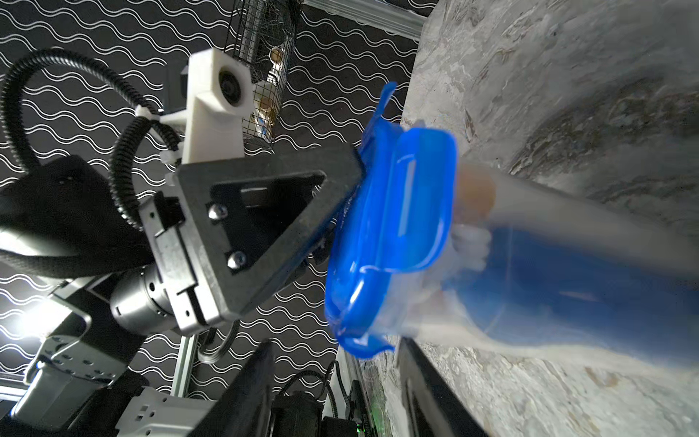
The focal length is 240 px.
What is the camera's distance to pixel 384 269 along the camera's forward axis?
0.271 ft

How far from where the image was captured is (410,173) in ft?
0.27

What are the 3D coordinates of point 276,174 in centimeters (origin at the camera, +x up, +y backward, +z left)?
(1.7, -11.3, 2.9)

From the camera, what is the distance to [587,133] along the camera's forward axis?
0.515 feet

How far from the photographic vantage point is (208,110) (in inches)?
5.92

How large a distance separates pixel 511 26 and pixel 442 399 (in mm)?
334

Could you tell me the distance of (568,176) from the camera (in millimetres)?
163

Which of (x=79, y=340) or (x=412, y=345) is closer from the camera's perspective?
(x=412, y=345)

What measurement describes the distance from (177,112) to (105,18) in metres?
0.64

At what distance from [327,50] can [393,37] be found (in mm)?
170

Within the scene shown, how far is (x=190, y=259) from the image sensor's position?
11.5 cm

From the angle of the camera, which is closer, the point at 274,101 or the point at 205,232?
the point at 205,232

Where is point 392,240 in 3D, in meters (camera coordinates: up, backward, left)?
(-0.008, -0.082, -0.018)

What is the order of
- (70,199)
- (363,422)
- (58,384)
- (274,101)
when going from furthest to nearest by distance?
(274,101) > (363,422) > (58,384) > (70,199)

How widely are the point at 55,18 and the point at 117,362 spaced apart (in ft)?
2.39

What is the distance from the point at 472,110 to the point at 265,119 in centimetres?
35.3

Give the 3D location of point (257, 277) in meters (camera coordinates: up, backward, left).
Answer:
(-0.025, -0.103, 0.034)

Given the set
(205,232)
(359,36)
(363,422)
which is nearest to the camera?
(205,232)

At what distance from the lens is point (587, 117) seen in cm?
15.9

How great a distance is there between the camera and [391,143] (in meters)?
0.09

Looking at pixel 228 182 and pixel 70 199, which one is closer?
pixel 228 182

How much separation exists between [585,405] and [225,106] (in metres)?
0.25

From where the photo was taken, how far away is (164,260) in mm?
121
